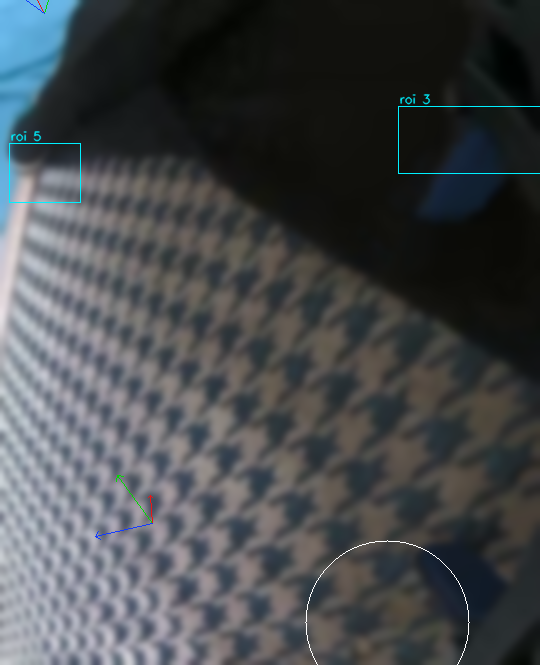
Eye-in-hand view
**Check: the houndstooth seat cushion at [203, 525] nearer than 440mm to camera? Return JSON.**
{"estimate": true}

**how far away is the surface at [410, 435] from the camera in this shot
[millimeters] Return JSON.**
{"estimate_mm": 158}

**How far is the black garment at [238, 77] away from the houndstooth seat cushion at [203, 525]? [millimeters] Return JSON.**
{"estimate_mm": 219}

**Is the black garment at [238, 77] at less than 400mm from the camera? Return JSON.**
{"estimate": true}

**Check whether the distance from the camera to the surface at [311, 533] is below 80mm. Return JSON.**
{"estimate": false}

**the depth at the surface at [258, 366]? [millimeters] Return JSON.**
{"estimate_mm": 212}

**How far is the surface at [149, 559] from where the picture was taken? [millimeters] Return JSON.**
{"estimate_mm": 249}

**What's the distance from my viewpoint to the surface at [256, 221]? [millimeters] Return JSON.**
{"estimate_mm": 225}

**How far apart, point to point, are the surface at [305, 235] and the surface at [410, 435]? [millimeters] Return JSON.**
{"estimate_mm": 84}

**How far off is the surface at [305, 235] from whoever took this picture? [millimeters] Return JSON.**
{"estimate_mm": 192}

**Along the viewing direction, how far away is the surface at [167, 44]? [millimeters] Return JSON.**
{"estimate_mm": 285}

